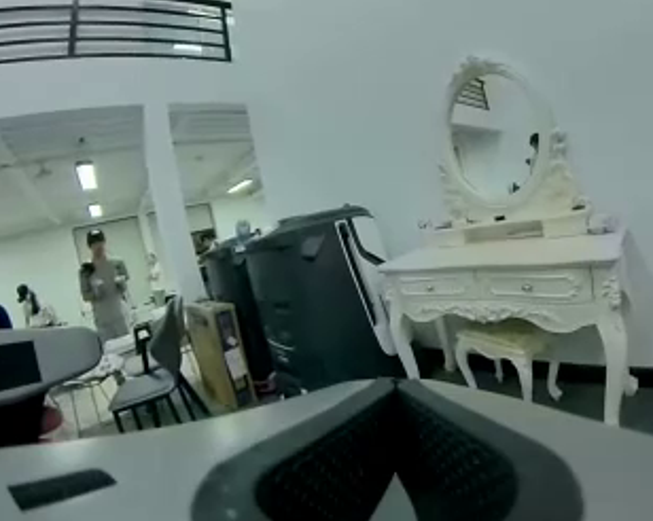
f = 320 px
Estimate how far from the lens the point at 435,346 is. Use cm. 184cm
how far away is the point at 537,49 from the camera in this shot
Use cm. 94cm
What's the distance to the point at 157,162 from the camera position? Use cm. 259cm
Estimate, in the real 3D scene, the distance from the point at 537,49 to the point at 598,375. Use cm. 148cm
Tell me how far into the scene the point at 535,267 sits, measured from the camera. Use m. 0.85m
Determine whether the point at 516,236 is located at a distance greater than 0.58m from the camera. Yep
